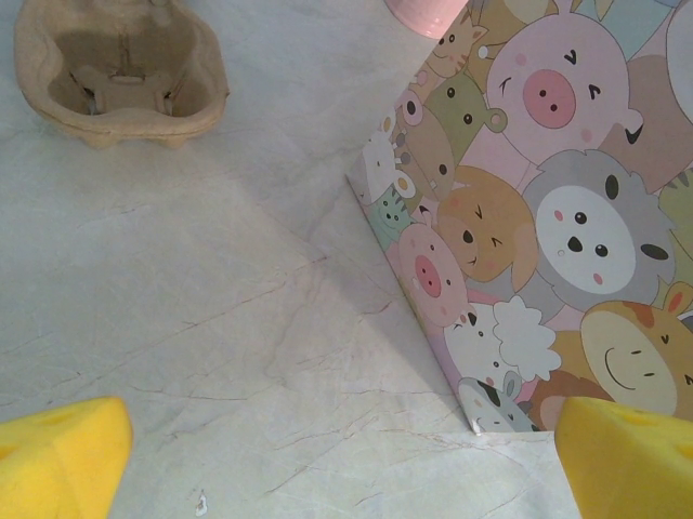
Robot, how far are your fingertips from the cartoon-printed paper bag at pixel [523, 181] (centimeters)? 15.2
